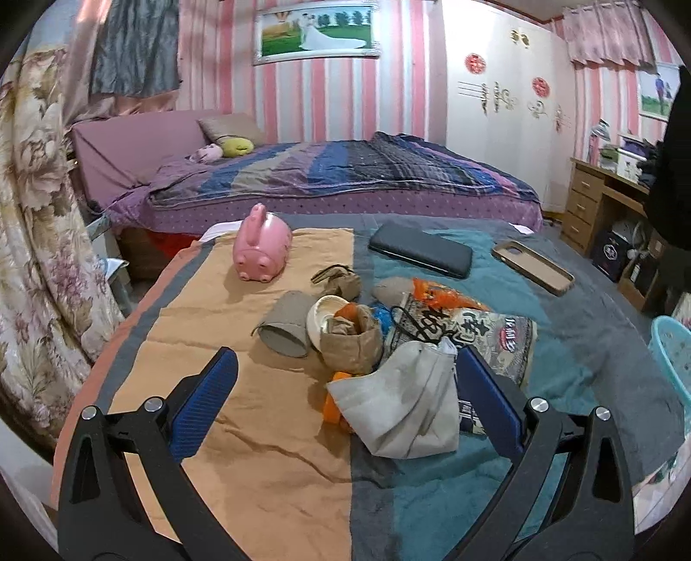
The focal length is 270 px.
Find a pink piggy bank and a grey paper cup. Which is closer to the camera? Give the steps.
Pink piggy bank: at (261, 250), depth ~ 31.0 cm
Grey paper cup: at (285, 330), depth ~ 21.7 cm
Depths: 21.7 < 31.0
Closer: grey paper cup
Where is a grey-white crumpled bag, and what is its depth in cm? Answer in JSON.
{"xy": [402, 410], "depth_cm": 14.8}
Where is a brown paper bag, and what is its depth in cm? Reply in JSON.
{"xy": [352, 341], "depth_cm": 18.5}
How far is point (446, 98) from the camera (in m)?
1.801
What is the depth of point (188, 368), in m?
0.206
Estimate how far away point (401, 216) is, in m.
0.492
